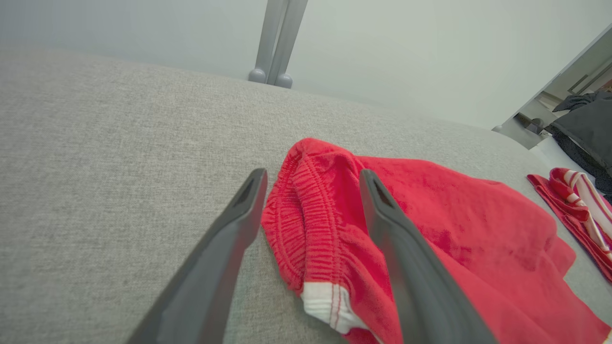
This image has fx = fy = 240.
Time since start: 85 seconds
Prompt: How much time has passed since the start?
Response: 85 seconds

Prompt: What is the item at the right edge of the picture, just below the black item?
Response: A red and white striped cloth

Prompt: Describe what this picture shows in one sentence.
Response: A gripper with two grey fingers is over a crumpled red garment on a grey surface, with more cloth items off to the right.

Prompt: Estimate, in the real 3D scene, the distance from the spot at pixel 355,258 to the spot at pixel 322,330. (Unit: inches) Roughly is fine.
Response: about 2 in

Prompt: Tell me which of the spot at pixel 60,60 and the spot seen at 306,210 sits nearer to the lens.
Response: the spot seen at 306,210

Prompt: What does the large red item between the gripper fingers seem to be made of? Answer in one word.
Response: Fabric

